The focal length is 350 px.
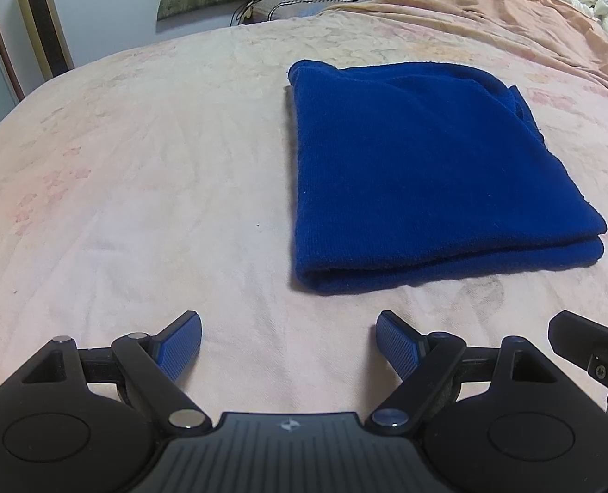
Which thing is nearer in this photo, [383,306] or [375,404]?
[375,404]

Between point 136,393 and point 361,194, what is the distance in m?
0.15

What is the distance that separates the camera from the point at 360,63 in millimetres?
392

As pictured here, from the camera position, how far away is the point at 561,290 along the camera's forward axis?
0.516 feet

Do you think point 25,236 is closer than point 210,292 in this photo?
No

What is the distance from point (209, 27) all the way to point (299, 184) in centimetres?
139.6

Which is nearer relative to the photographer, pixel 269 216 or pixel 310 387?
pixel 310 387

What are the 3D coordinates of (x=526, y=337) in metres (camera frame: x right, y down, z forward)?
(0.112, 0.047, 0.144)

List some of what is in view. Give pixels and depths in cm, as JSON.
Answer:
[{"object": "bed", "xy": [118, 185], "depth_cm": 25.0}]

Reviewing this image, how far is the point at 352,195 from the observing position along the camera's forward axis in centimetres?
18.3

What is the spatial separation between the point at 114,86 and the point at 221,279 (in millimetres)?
440

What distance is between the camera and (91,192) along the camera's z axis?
0.813 feet

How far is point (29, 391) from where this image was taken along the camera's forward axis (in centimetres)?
5.4

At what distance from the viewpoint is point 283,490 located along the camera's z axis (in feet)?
0.14

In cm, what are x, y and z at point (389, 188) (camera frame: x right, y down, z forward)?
(4.7, -3.2, 18.4)

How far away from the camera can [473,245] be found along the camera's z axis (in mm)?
162

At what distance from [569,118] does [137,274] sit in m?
0.44

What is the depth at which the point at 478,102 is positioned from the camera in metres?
0.22
